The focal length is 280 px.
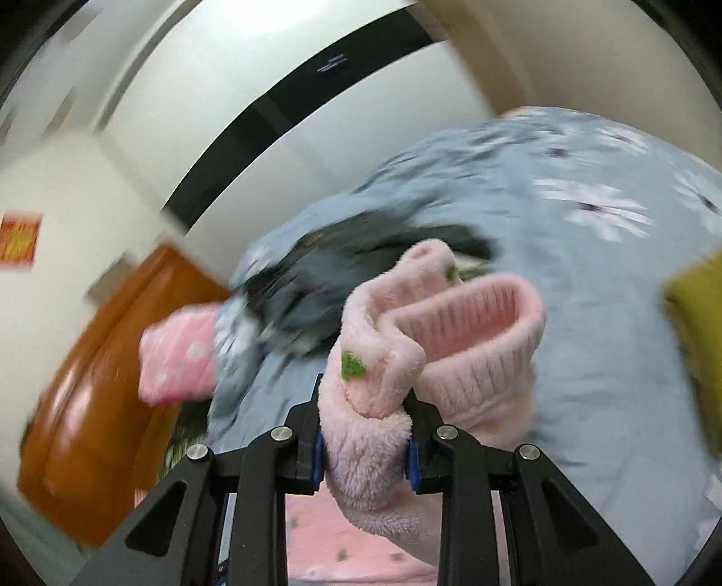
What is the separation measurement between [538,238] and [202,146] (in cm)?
188.1

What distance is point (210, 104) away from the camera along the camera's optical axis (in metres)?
1.16

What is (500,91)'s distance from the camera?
1.06m

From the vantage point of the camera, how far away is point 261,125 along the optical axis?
128.9cm

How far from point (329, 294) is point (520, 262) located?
1.129ft

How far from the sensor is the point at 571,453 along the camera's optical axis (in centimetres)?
20.1

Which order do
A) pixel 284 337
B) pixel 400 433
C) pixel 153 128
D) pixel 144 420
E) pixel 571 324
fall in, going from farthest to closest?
1. pixel 153 128
2. pixel 144 420
3. pixel 284 337
4. pixel 571 324
5. pixel 400 433

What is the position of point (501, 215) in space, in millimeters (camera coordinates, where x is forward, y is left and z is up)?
(507, -300, 199)

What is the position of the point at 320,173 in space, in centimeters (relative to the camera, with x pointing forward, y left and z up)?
(149.8, 23.1, 81.0)

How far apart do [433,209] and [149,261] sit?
1.56 metres

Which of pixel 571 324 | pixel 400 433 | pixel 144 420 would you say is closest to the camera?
pixel 400 433

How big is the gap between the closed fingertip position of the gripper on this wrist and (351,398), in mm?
45

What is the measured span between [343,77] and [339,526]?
5.756ft

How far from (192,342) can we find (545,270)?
33.07 inches

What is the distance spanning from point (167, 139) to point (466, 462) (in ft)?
7.15

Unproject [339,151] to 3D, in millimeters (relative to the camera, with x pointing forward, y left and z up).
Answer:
(1408, 117, 911)

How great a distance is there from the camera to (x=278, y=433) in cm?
7.7

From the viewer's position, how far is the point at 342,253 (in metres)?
0.54

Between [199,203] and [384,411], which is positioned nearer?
[384,411]

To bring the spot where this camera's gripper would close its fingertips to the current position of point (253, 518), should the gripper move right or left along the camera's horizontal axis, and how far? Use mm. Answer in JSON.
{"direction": "left", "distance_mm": 25}

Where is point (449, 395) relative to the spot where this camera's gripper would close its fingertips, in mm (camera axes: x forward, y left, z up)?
(-25, -35, 2)

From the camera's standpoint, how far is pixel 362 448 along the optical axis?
7.5 centimetres

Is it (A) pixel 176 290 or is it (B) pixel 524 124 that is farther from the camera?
(A) pixel 176 290

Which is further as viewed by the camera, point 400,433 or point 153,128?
point 153,128

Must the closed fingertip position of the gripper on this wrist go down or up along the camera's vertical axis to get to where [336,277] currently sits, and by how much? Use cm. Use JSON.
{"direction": "up", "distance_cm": 9.4}

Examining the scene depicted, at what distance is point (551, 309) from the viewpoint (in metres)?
0.31

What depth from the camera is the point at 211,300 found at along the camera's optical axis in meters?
1.54
